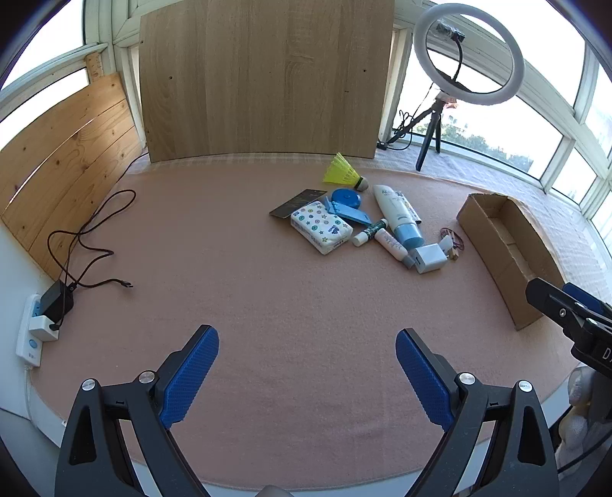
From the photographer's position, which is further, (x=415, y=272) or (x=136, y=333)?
(x=415, y=272)

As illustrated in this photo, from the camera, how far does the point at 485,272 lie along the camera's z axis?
333mm

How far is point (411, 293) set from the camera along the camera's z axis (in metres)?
0.300

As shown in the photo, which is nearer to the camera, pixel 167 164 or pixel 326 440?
pixel 326 440

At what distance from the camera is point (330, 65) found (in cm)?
34.9

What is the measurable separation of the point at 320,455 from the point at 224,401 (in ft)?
0.379

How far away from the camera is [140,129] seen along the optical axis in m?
0.452

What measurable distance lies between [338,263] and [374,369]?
148 millimetres

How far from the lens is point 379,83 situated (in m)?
0.375

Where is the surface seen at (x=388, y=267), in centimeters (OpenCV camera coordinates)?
(11.5, 0.7, 32.3)

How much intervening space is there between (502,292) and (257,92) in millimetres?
599

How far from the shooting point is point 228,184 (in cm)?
40.7

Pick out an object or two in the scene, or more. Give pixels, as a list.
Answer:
- slatted panel [64,164]

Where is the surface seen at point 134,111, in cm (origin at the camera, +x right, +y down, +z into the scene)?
(-46.8, -40.6, 40.3)

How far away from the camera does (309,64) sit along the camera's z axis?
1.133 ft

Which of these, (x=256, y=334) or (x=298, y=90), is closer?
(x=256, y=334)

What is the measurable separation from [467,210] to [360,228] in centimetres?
22.6

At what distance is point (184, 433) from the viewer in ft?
0.583
